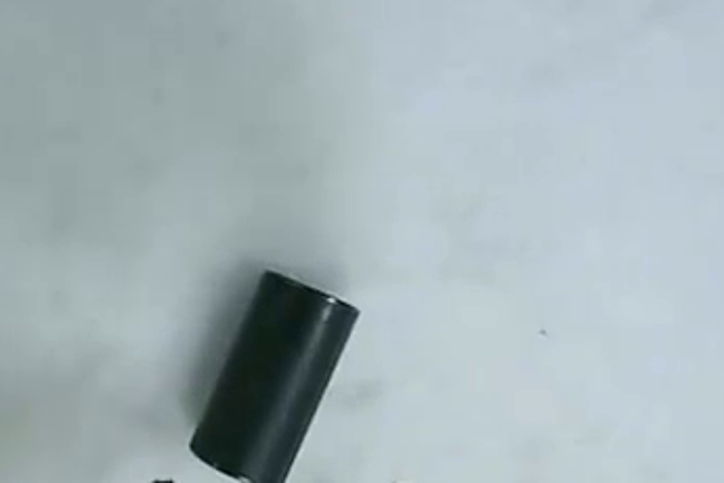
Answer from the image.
I want to know how far the black sleeve at (275, 379) is from the camera. Answer: About 0.149 m.
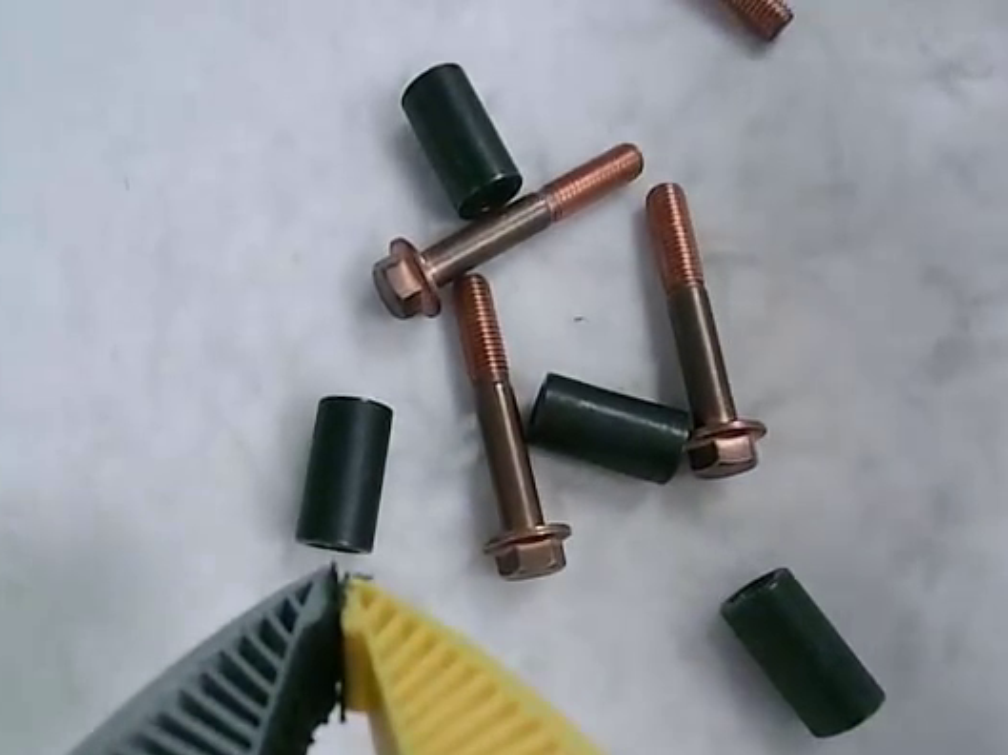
I want to know how far the loose sleeve at (343, 473) is from the camera. Answer: About 0.191 m.
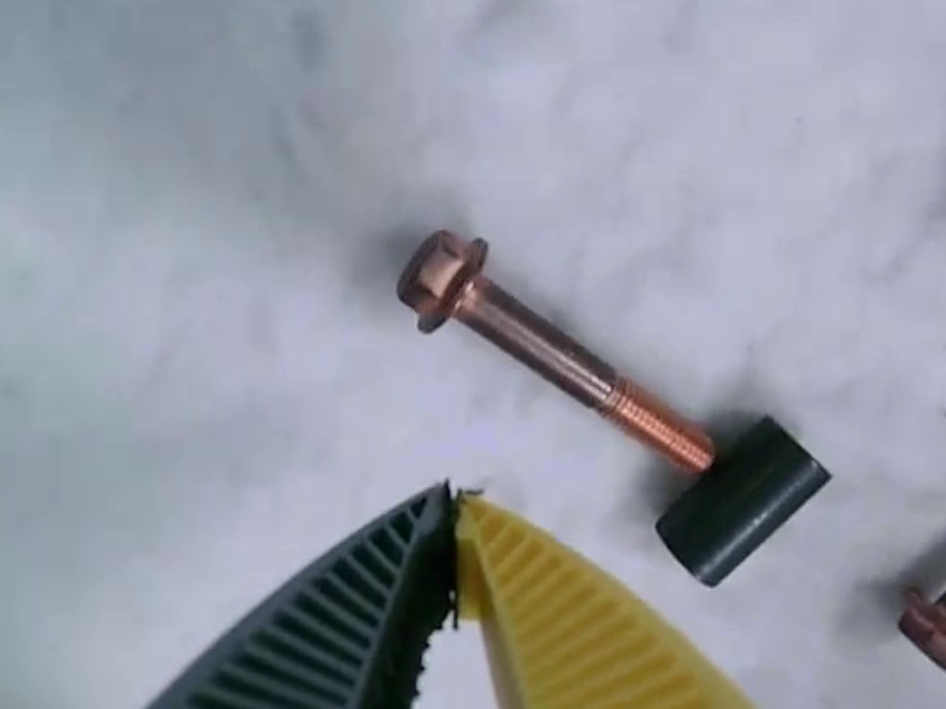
I want to know how far the copper bolt at (544, 348) is from the camera. Answer: About 0.156 m.
